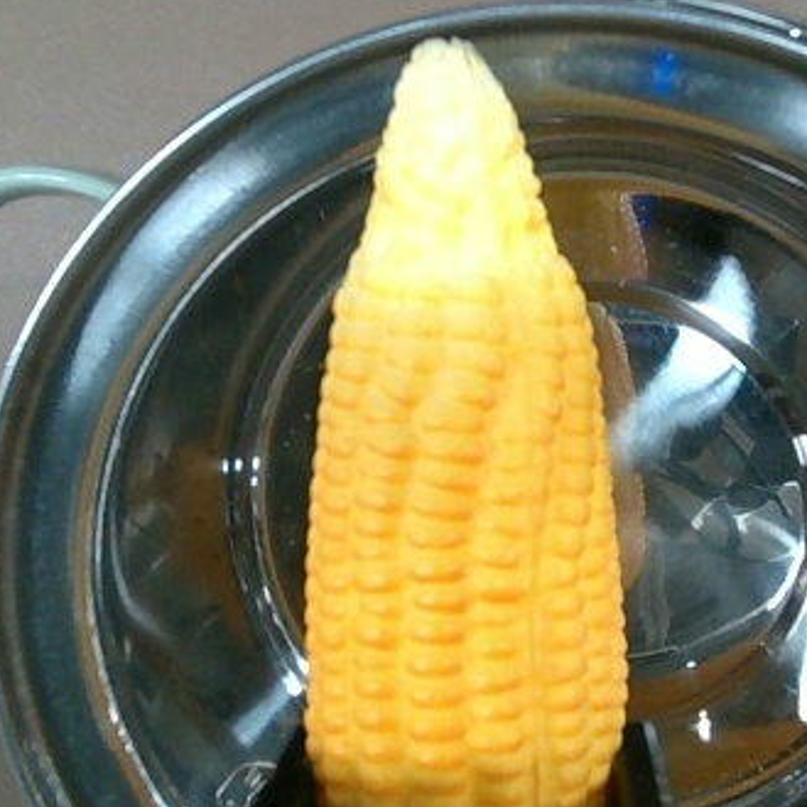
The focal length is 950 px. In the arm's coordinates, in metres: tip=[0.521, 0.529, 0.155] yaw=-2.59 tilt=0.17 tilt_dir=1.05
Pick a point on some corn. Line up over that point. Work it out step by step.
Corn: pixel (464, 567)
Spot straight below the gripper: (475, 766)
Offset right in the image ≈ 0.005 m
Offset up in the image ≈ 0.046 m
Image right, in the arm's axes = (cos(yaw), sin(yaw)) = (cos(-2.59), sin(-2.59)) = (-0.852, -0.524)
Image up, in the arm's axes = (-sin(yaw), cos(yaw)) = (0.524, -0.852)
Move = offset right × image right + offset up × image up = 0.005 × (-0.852, -0.524) + 0.046 × (0.524, -0.852) = (0.020, -0.042) m
New position = tip + move = (0.521, 0.529) + (0.020, -0.042) = (0.541, 0.487) m
Length of the move = √(0.020² + (-0.042)²) = 0.047 m
Lined up before moving (within 0.02 m)? 0.047 ≥ 0.02, so no
